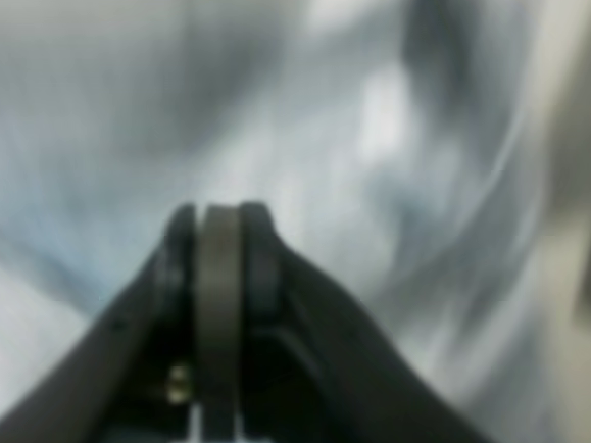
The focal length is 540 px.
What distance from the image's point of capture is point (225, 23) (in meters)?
0.185

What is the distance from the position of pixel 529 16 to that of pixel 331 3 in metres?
0.059

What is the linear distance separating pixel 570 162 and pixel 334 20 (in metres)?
0.084

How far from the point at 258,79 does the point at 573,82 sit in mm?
93

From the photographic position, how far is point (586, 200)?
0.581ft

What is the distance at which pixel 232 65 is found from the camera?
0.599ft

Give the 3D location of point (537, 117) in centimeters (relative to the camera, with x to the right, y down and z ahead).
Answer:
(7.2, -3.0, 18.0)

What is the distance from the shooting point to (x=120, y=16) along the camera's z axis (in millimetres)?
187

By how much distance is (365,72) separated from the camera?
0.183 metres

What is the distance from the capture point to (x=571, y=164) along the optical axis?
0.179 m

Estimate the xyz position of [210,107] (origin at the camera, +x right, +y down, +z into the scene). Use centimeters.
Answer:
(-2.7, -3.7, 17.8)

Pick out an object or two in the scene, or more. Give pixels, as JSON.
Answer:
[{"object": "cloth", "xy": [107, 114]}]

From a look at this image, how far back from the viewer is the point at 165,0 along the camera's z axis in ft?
0.613

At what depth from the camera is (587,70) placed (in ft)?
0.589
